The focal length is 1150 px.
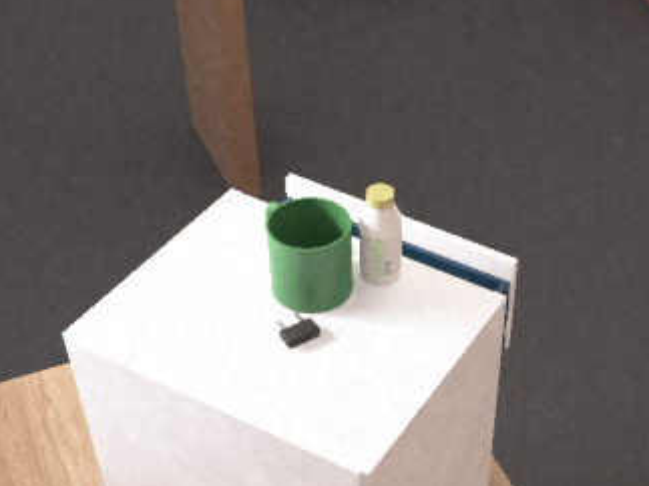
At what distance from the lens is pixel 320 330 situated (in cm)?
125.0

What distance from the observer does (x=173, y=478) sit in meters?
1.309

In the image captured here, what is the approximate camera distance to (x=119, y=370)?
1233mm

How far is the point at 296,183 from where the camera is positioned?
149.1cm

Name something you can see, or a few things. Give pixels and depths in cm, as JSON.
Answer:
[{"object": "bottle", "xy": [380, 237], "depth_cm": 125.7}, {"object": "mug", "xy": [310, 270], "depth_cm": 123.0}]

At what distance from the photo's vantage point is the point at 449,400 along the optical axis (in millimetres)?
1230

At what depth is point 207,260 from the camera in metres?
1.347

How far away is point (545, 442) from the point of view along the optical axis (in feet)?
8.233

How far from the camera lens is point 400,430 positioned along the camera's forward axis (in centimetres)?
113.5
